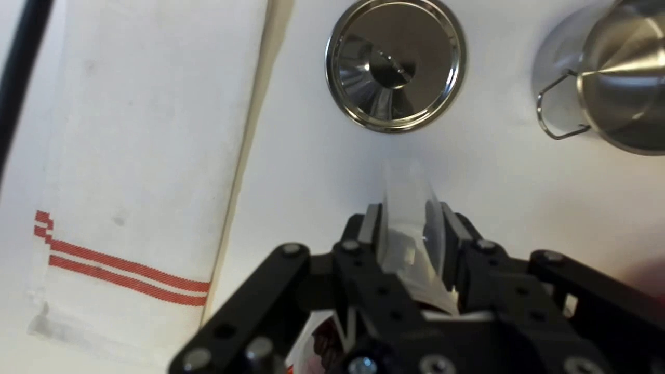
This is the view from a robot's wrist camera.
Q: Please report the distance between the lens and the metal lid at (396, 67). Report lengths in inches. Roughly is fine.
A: 11
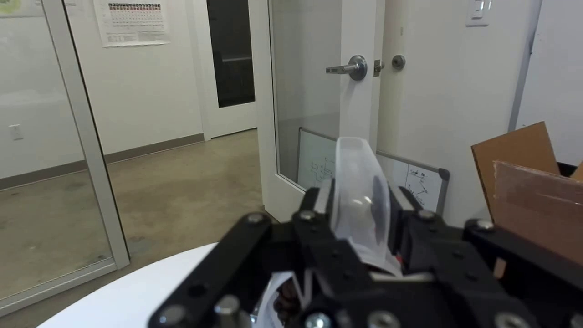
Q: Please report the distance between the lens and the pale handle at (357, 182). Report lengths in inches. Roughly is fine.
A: 7
